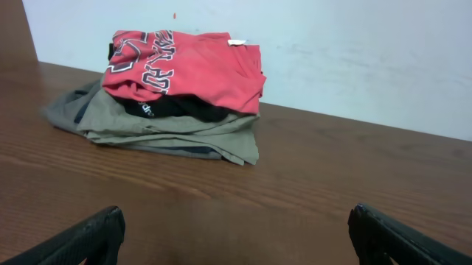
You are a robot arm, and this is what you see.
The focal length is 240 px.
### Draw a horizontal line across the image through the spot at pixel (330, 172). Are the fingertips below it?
Yes

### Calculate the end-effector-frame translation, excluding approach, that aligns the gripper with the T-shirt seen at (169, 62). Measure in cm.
Left: 10.4 centimetres, up: 0.8 centimetres

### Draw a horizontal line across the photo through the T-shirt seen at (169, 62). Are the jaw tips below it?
Yes

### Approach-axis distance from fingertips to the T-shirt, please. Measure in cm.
30.3 centimetres

